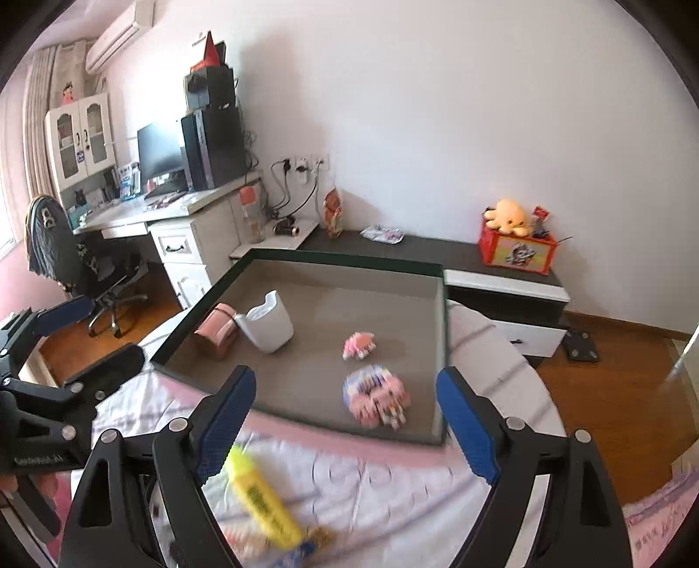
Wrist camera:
### To put the pink-brown box seen at (x=216, y=330) where the small pink toy seen at (x=359, y=345) is, should it go right or left in the photo?
right

### Express, in the camera's frame, the shift needed to bring the pink-brown box seen at (x=216, y=330) to the location of the white cup seen at (x=267, y=323): left/right, up/down, forward/back. In centimeters, please. Roughly is fine.
6 cm to the right, then 1 cm up, then 0 cm forward

### Relative position in the image: is the pink-brown box seen at (x=216, y=330) right or left of the dark-rimmed tray seen at (x=350, y=260)?
left

### in the frame, does the red box seen at (x=516, y=251) sit left or right of the pink-brown box seen at (x=216, y=330)?
right

### Tell me whether the red box seen at (x=516, y=251) has to head closer to the camera or farther from the camera to reach the pink-brown box seen at (x=216, y=330).
closer

### To get to the yellow highlighter seen at (x=262, y=498) in this view, which way must the pink-purple pack seen at (x=378, y=393) slide, left or right?
left

### On screen, must the red box seen at (x=516, y=251) move down or up to reach the yellow highlighter seen at (x=262, y=498)?
down

### In image coordinates, must the yellow highlighter seen at (x=262, y=498) move up or down to reach the small pink toy seen at (x=359, y=345)?
up

